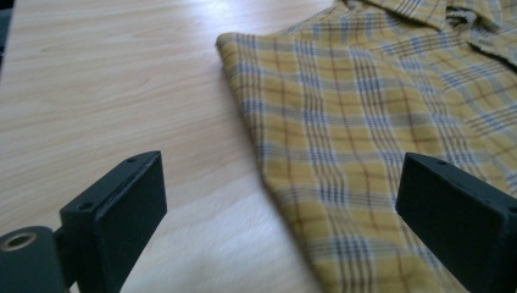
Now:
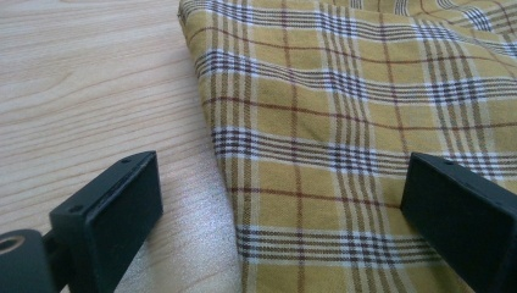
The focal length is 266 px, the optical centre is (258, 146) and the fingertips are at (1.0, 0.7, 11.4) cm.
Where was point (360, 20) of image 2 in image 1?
[318, 46]
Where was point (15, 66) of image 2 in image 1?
[114, 75]
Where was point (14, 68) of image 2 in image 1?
[114, 76]
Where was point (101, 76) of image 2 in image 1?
[168, 80]
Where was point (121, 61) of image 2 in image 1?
[179, 71]
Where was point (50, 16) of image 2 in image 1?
[129, 46]
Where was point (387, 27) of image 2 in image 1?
[333, 50]
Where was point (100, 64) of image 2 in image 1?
[166, 73]
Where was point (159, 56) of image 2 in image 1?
[202, 68]
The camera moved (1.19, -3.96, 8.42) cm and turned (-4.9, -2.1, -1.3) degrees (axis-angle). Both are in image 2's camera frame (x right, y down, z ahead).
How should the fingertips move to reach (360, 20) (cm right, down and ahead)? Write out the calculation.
Same point in image 1: (318, 46)
Lens distortion: small
Corrected for the turn = (318, 46) rotated by (4.9, 2.1, 1.3) degrees = (333, 20)
Shift in x = 333 − 360 = -27 px
Pixels from centre = 333 − 258 = 75 px
Depth = (focal length × move right − pixels from centre × move ahead) / shift = (266 × 1.19 − 75 × 8.42) / (-27) = (316.54 − 631.5) / (-27) = -314.96 / (-27) = 11.7 cm
Right of the camera = (x − centre x) × depth / focal length = (360 − 258) × 11.7 / 266 = 4.5 cm
Down from the camera = (y − centre y) × depth / focal length = (20 − 146) × 11.7 / 266 = -5.5 cm
From the fingertips = (right, down, depth) − fingertips = (4.5, -5.5, 11.7) − (1.0, 0.7, 11.4) = (3.5, -6.2, 0.3) cm
Between the fingers? no
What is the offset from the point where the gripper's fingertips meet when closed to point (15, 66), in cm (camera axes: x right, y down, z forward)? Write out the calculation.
Same point in image 1: (114, 75)
Lens distortion: small
Corrected for the turn = (114, 75) rotated by (4.9, 2.1, 1.3) degrees = (125, 48)
Shift in x = 125 − 15 = 110 px
Pixels from centre = 125 − 258 = -133 px
Depth = (focal length × move right − pixels from centre × move ahead) / shift = (266 × 1.19 − (-133) × 8.42) / 110 = (316.54 − (-1119.86)) / 110 = 1436.4 / 110 = 13.1 cm
Right of the camera = (x − centre x) × depth / focal length = (15 − 258) × 13.1 / 266 = -12.0 cm
Down from the camera = (y − centre y) × depth / focal length = (66 − 146) × 13.1 / 266 = -3.9 cm
From the fingertips = (right, down, depth) − fingertips = (-12.0, -3.9, 13.1) − (1.0, 0.7, 11.4) = (-13.0, -4.6, 1.7) cm
Between the fingers? no
